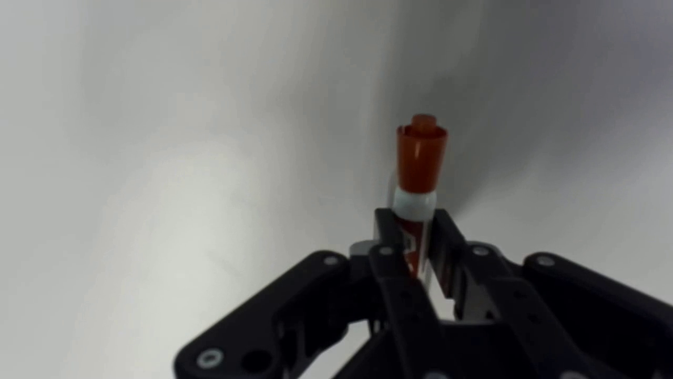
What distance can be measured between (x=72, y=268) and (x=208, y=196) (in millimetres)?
86

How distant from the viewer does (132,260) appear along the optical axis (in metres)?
0.200

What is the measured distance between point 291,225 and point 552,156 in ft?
0.419

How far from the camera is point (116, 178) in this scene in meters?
0.184

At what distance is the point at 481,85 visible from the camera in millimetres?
168

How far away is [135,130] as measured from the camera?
0.175m

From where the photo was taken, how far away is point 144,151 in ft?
0.587

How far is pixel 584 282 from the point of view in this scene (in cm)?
10.9

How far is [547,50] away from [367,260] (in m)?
0.119

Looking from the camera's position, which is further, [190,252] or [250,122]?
[190,252]

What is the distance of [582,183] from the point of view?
18.4 centimetres

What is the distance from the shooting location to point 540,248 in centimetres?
19.6

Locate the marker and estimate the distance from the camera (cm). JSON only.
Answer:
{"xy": [415, 202], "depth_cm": 15.4}

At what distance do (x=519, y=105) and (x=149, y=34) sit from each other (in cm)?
16.1

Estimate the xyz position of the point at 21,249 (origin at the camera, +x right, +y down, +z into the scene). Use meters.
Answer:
(-0.162, 0.030, 0.197)

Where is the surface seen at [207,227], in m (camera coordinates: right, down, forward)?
(-0.065, 0.018, 0.193)

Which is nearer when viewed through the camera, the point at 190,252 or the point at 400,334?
the point at 400,334

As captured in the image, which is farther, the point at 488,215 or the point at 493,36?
the point at 488,215
